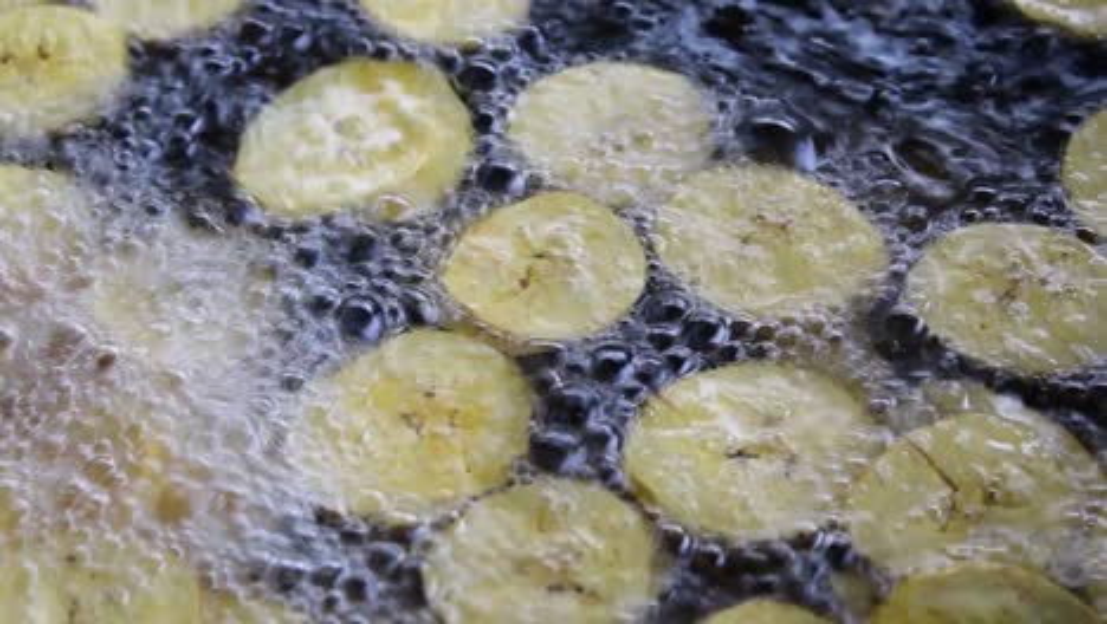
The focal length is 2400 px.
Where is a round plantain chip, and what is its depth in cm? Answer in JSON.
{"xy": [751, 450], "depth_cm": 34.5}
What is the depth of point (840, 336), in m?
0.361
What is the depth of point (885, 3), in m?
0.406
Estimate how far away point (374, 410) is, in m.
0.350
